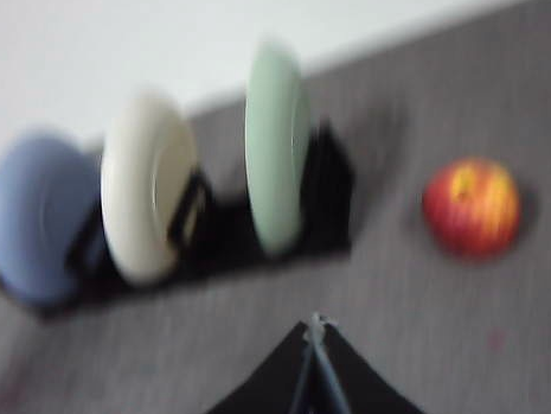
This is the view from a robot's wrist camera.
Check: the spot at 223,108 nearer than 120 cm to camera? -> yes
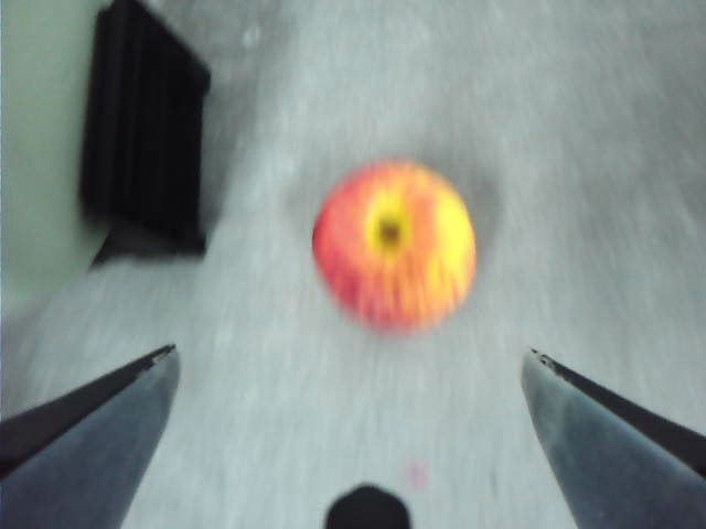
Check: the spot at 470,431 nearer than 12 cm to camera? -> no
